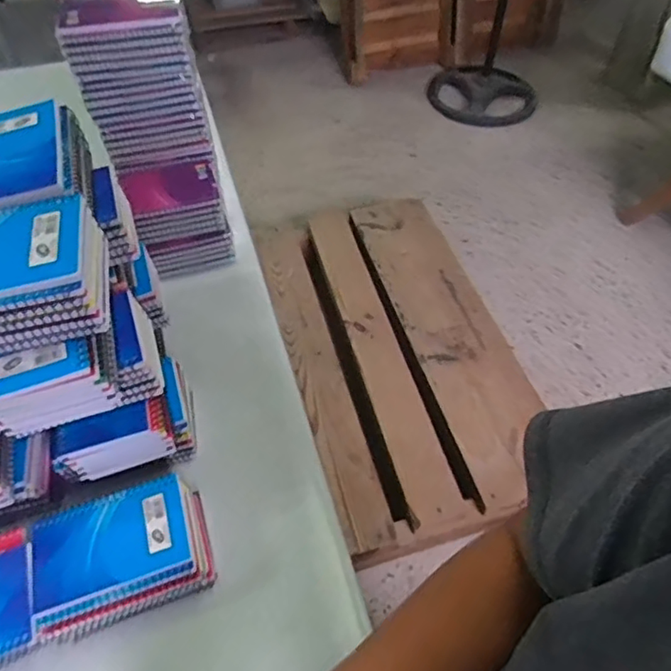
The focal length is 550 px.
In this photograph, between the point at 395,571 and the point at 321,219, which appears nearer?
the point at 395,571

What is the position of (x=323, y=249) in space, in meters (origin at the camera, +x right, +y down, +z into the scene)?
(-0.037, -0.267, 1.681)

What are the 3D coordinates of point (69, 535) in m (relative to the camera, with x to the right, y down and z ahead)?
(-0.234, 0.175, 0.490)

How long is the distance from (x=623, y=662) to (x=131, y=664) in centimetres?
44.0

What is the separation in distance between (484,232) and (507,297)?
29.0cm

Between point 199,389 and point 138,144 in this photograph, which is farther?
point 138,144

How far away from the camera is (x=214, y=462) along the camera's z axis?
581 millimetres

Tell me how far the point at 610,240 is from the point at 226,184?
4.967ft

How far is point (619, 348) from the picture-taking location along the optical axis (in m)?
1.623

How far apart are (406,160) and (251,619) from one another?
6.318 ft

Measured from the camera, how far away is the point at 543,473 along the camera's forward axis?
0.341m

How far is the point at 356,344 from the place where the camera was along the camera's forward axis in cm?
143.3

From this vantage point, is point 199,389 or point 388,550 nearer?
point 199,389

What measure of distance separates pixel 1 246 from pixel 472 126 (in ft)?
7.678

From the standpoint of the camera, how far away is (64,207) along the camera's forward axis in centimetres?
40.0

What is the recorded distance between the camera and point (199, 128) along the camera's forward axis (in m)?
0.695

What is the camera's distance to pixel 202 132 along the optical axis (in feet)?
2.298

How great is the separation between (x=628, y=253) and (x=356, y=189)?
1.007 meters

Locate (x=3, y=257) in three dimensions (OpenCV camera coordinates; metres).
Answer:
(-0.231, -0.055, 0.376)

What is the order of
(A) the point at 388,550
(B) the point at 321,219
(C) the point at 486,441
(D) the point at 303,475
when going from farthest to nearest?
1. (B) the point at 321,219
2. (C) the point at 486,441
3. (A) the point at 388,550
4. (D) the point at 303,475

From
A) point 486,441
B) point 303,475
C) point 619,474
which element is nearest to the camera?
point 619,474

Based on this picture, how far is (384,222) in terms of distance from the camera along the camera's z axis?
1695 millimetres

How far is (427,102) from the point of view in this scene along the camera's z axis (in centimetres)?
241.2
